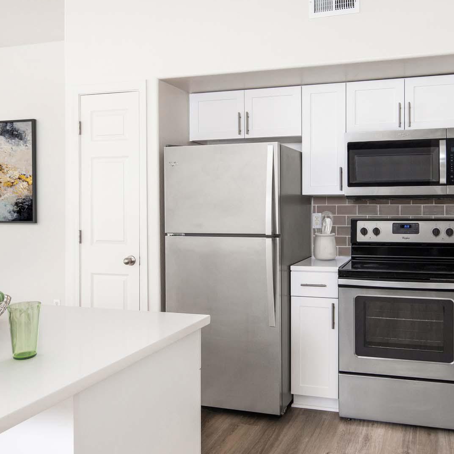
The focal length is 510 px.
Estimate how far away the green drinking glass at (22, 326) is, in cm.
128.3
